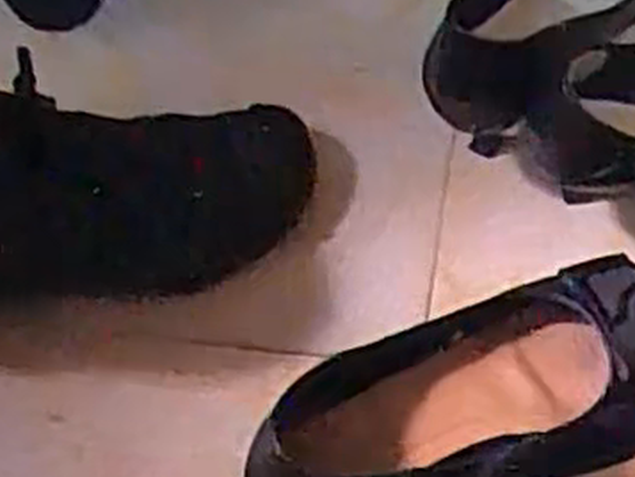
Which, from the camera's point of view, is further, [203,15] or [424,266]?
[203,15]

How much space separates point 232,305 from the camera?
61.0 cm

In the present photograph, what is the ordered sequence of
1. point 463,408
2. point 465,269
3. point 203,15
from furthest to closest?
point 203,15
point 465,269
point 463,408

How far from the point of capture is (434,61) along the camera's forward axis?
54.5cm

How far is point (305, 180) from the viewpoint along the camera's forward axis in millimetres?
620

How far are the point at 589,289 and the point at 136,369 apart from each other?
235 mm

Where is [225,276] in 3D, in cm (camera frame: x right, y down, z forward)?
(-4.7, 2.0, 61.5)

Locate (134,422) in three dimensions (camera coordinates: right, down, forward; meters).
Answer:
(-0.091, 0.093, 0.591)

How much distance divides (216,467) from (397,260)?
14.2cm

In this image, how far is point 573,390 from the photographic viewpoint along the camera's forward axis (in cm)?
55.3

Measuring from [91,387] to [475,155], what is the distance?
236mm

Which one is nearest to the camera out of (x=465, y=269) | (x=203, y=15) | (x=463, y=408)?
(x=463, y=408)

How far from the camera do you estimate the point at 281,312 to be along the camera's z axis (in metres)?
0.609

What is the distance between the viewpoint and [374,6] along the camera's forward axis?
2.286 ft

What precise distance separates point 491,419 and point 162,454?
0.166 meters

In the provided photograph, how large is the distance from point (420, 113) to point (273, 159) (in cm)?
9.2

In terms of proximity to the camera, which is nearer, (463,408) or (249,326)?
(463,408)

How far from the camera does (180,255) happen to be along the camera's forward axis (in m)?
0.612

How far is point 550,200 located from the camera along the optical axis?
2.010 feet

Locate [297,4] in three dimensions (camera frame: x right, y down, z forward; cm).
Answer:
(-1.0, -14.0, 70.2)

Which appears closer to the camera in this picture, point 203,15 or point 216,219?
point 216,219

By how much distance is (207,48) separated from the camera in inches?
27.28

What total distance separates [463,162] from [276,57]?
5.45 inches
